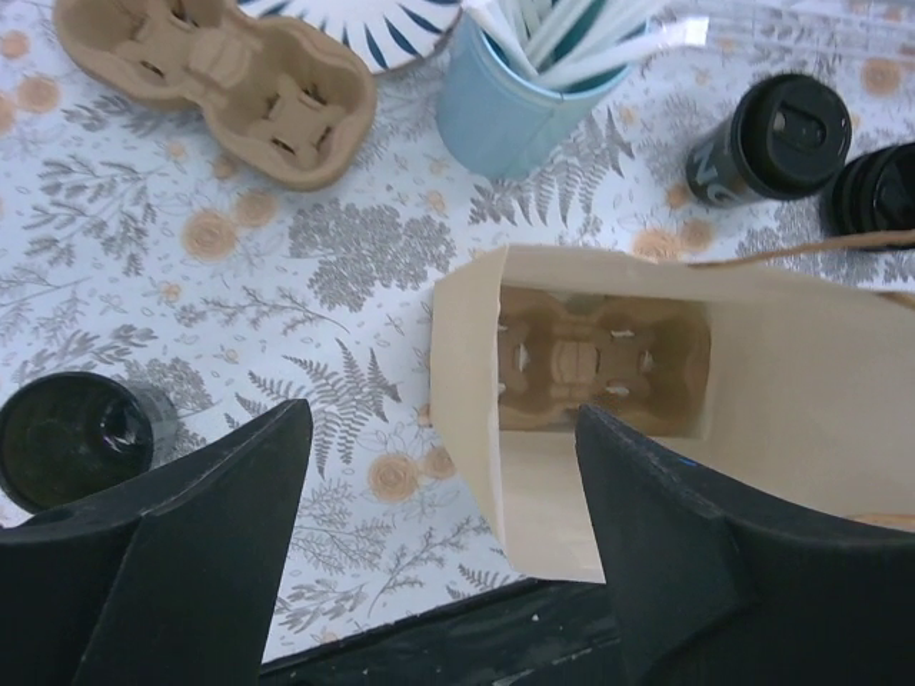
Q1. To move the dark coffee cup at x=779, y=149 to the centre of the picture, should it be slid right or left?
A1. left

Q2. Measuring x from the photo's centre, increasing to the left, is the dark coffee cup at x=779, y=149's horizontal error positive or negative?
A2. negative

